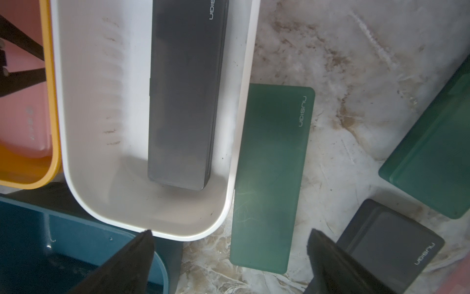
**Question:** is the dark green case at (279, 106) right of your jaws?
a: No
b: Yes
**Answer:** b: Yes

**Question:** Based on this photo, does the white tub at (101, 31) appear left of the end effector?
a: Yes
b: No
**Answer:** a: Yes

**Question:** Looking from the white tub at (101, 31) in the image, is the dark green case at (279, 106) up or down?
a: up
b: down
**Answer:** b: down

